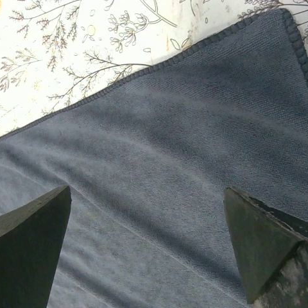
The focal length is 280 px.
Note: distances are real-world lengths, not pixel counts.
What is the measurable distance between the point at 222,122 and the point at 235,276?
128 millimetres

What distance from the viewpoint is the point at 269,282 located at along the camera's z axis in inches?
3.66

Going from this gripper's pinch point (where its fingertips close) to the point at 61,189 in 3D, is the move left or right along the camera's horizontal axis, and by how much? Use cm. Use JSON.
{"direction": "left", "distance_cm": 4.1}

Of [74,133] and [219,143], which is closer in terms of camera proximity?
[219,143]

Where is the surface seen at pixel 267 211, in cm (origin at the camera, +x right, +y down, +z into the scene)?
(4.1, 2.1, 10.2)

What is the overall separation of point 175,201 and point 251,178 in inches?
2.67

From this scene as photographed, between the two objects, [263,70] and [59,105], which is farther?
[59,105]

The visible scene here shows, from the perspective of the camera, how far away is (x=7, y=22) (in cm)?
28.9

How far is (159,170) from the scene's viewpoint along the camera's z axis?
0.778ft

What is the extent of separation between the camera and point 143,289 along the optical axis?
0.29m

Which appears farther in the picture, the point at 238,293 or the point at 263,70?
the point at 238,293

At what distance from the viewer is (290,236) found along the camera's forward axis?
3.16 inches

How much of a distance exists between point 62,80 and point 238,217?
0.710ft

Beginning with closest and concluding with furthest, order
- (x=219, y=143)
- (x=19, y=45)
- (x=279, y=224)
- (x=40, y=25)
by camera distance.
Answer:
(x=279, y=224)
(x=219, y=143)
(x=40, y=25)
(x=19, y=45)

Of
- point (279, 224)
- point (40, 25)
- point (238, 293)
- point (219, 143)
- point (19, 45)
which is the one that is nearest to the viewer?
point (279, 224)

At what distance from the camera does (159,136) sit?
8.98 inches

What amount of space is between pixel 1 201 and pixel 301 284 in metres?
0.42

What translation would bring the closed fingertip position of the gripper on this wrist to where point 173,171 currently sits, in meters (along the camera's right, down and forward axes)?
(0.020, -0.005, 0.082)

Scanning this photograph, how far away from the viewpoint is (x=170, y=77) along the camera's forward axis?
0.21 m

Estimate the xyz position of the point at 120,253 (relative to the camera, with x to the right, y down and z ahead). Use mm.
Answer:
(-36, 105, 293)

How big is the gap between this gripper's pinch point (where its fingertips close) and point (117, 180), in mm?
122

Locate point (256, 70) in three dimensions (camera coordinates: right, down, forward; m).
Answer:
(0.064, -0.053, 0.177)

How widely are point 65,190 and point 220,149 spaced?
0.383 feet

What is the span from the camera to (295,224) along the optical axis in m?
0.09

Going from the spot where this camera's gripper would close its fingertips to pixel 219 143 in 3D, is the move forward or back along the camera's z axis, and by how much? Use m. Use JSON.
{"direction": "forward", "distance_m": 0.055}

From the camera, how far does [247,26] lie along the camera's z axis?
173mm

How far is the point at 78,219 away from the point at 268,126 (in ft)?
0.75
